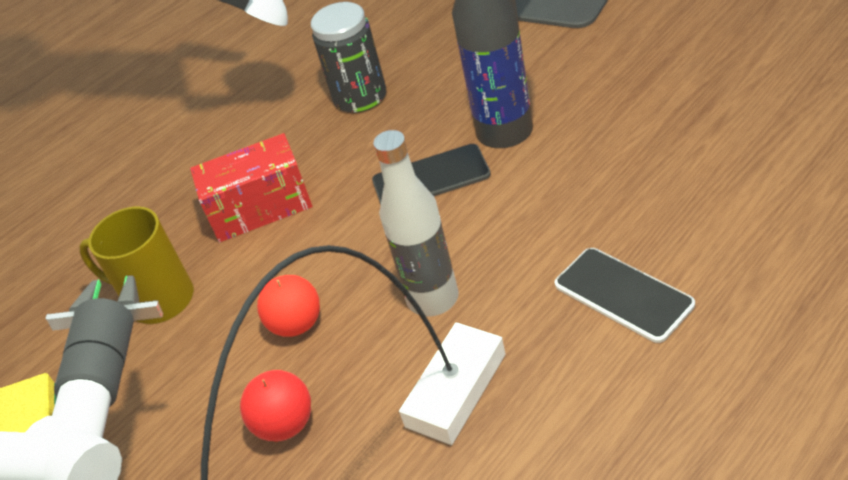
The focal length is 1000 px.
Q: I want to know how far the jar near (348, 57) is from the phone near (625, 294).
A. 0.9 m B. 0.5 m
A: B
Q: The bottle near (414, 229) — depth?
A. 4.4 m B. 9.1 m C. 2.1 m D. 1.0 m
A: D
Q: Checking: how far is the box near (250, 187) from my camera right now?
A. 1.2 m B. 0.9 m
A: A
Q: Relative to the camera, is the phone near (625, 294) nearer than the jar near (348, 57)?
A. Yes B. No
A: A
